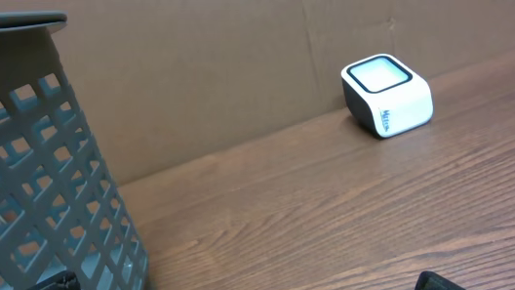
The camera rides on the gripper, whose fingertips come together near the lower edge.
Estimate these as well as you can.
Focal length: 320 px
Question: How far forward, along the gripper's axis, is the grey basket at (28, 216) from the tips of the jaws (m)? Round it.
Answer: 0.08

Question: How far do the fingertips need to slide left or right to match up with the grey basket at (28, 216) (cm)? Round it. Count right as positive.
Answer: -12

